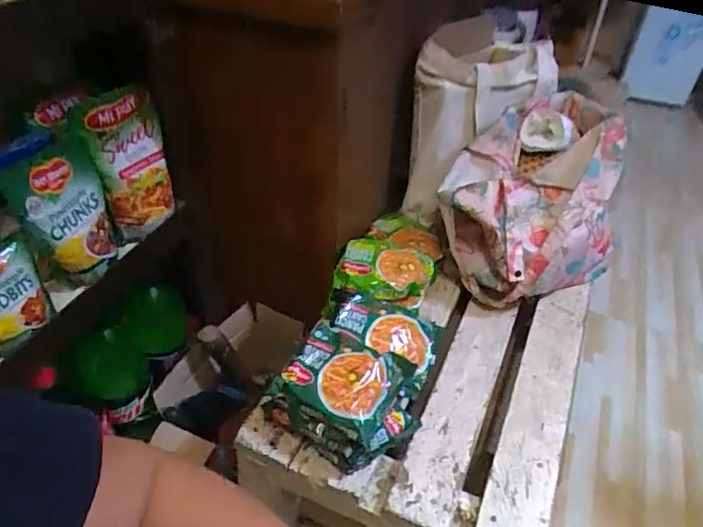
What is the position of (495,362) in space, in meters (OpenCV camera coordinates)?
(0.205, 0.141, 0.757)

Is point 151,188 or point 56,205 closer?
point 56,205

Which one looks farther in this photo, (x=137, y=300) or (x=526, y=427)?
(x=137, y=300)

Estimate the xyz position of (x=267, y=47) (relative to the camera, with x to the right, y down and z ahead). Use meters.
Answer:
(-0.083, -0.212, 0.521)

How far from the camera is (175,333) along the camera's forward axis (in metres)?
0.854

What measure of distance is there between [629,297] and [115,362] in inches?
44.96

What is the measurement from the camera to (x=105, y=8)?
2.027 feet

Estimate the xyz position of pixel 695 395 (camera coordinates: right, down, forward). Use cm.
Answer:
(70.8, 27.2, 109.8)

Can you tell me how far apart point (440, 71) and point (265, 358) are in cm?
58.2

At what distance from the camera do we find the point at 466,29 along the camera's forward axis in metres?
0.860

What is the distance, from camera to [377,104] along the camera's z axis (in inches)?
28.13

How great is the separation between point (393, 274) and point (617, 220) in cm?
96.7

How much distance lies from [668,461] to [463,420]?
0.577m

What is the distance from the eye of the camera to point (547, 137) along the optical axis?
0.815 metres

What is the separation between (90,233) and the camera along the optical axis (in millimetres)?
630

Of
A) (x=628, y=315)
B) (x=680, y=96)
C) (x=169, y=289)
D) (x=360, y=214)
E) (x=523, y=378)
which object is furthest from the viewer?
(x=680, y=96)

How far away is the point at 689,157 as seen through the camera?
1.783 metres

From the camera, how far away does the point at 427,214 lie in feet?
3.031

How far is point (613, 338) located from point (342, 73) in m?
0.939

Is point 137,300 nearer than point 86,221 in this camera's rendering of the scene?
No

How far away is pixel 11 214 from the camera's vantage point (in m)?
0.578

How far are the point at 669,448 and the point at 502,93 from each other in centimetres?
74.3

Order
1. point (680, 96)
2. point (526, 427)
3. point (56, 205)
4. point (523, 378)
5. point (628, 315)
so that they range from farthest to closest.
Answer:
point (680, 96) → point (628, 315) → point (523, 378) → point (526, 427) → point (56, 205)
